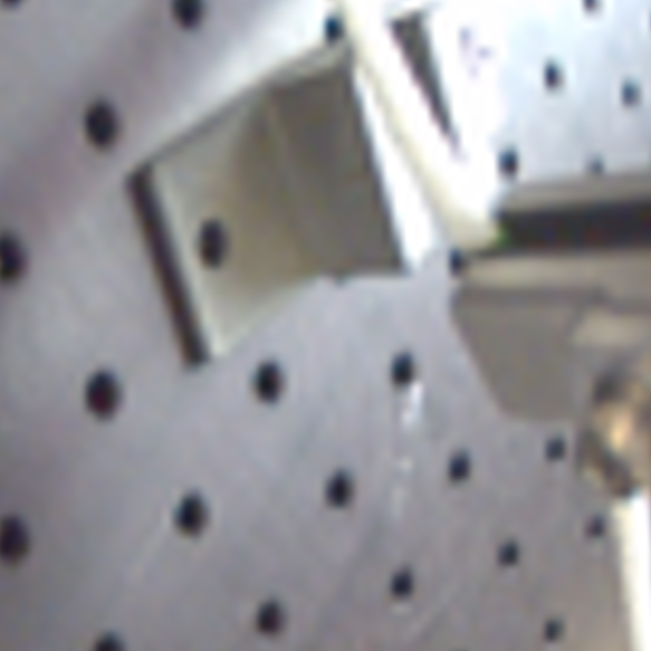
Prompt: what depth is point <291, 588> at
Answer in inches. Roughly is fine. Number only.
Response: 8

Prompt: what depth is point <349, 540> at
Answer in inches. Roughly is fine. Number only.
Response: 8

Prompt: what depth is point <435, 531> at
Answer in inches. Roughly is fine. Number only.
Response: 9

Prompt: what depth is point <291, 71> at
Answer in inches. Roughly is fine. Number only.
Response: 7

